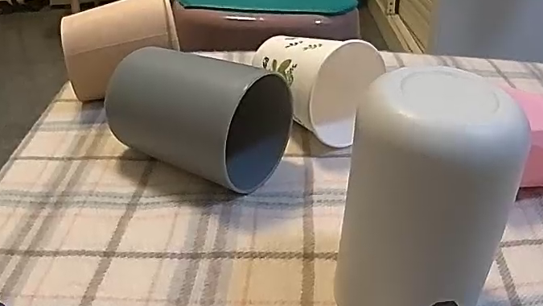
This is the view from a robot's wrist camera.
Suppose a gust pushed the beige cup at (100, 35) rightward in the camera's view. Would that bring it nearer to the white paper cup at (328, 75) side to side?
yes

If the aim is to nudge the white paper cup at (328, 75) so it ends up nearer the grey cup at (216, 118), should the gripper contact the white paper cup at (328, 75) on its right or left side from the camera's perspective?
right

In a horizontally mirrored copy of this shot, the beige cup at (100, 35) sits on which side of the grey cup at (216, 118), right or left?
right

